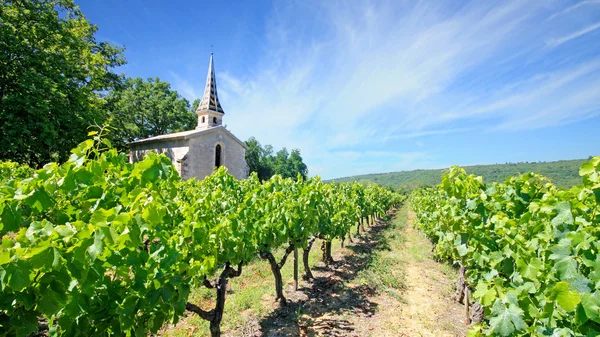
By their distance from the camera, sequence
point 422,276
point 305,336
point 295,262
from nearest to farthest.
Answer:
point 305,336, point 295,262, point 422,276

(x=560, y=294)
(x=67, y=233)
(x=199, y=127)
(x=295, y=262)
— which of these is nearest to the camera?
(x=67, y=233)

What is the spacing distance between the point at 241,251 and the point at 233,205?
1083 millimetres

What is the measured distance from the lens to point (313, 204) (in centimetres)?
603

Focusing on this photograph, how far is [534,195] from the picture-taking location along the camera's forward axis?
325cm

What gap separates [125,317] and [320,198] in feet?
16.3

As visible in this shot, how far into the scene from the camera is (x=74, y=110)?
47.5 feet

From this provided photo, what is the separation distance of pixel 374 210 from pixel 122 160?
51.9ft

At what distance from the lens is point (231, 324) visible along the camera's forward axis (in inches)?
196

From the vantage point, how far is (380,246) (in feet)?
37.8

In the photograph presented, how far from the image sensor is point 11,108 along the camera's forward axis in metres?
12.1

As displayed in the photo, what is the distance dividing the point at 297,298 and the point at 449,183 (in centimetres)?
469

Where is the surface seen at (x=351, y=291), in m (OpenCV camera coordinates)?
(1.26, 3.00, 6.65)

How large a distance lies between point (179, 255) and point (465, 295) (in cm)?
565

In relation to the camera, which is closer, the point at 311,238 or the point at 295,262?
the point at 295,262

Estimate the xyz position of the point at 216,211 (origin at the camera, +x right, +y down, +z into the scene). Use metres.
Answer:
(-1.51, 0.78, 4.91)

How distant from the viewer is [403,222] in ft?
66.7

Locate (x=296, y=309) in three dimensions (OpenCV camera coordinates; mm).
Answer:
(-72, 2917, 5633)

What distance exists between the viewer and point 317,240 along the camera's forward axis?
12.8 metres

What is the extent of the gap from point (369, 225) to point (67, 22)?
73.5 ft

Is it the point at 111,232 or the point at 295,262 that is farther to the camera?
the point at 295,262

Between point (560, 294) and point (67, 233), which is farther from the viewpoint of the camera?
point (560, 294)

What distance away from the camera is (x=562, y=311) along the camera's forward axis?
181cm
